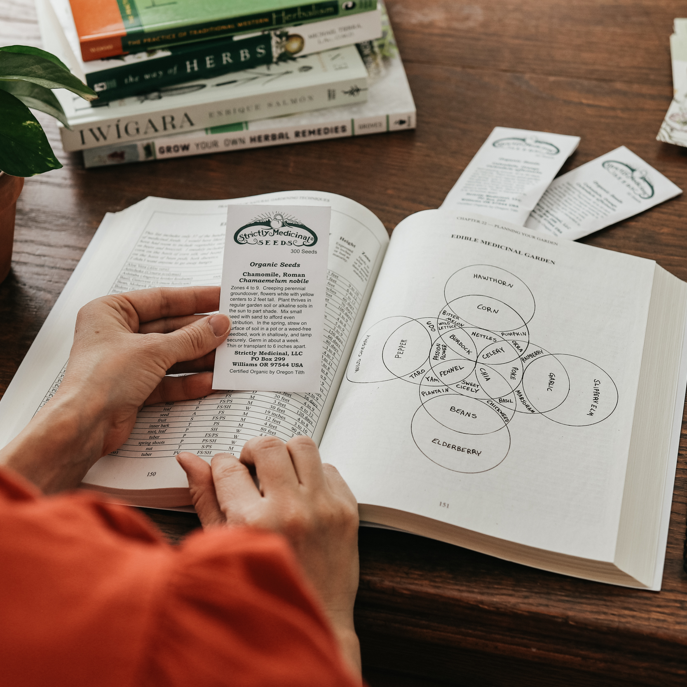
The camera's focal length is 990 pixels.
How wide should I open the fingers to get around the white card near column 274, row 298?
2.4 inches
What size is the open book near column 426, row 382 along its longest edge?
14.3 inches
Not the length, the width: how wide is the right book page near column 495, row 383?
7.2 inches
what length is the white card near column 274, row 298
4.4 inches
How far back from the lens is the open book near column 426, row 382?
22.0 inches
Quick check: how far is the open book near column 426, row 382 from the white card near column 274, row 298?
4.1 inches
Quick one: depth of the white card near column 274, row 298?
23.3 inches
